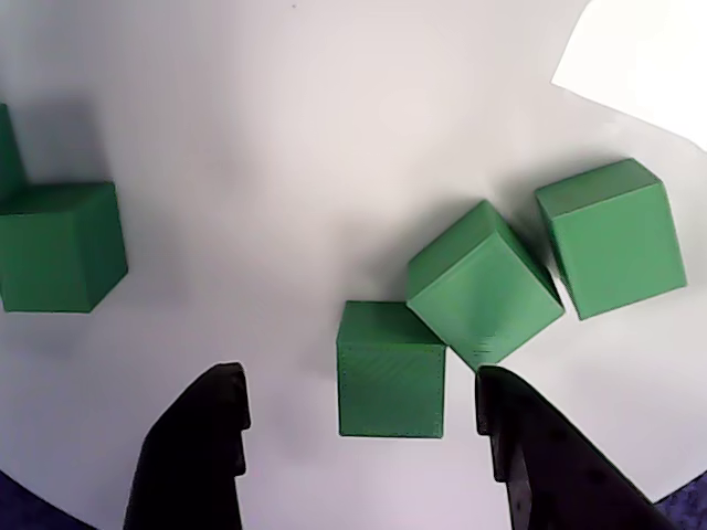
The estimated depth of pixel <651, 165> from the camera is 11.7 centimeters.
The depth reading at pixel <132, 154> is 11.9 centimeters.
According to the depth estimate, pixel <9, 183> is 11.6 centimeters from the camera.
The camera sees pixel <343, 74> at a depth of 11.4 centimeters.
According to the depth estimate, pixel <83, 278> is 10.5 centimeters from the camera.
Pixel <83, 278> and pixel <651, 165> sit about 11.9 centimeters from each other.
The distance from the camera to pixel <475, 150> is 11.8 centimeters.
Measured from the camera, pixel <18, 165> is 11.9 centimeters away.
